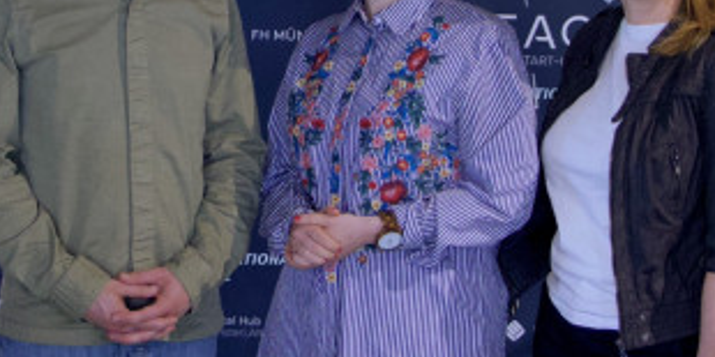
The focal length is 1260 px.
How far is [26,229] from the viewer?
1.96 m

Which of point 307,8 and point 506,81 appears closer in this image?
point 506,81

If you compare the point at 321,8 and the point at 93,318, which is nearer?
the point at 93,318

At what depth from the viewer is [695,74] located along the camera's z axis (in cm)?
194

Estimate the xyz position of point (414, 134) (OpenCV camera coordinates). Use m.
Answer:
(0.09, -0.07, 2.00)

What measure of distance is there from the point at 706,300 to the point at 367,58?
62 cm

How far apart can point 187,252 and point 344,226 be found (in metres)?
0.29

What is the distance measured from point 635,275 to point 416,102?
0.41 m

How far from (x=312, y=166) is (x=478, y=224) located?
0.94 ft

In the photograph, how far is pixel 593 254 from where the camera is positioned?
2023 millimetres

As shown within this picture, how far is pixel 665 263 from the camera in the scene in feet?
6.40

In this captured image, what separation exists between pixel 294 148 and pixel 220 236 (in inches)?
7.9

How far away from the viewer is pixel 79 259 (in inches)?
78.1

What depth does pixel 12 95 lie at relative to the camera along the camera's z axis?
199 centimetres

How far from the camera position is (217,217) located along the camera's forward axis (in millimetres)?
2119

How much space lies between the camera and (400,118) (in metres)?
2.00

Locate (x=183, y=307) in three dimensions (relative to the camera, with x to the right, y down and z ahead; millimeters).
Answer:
(-278, 207, 2023)

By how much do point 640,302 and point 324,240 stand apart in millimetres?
467

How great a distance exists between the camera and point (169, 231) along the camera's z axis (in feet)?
6.76

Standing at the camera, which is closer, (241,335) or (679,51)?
(679,51)

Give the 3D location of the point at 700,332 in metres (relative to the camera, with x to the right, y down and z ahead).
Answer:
(0.49, 0.22, 1.97)
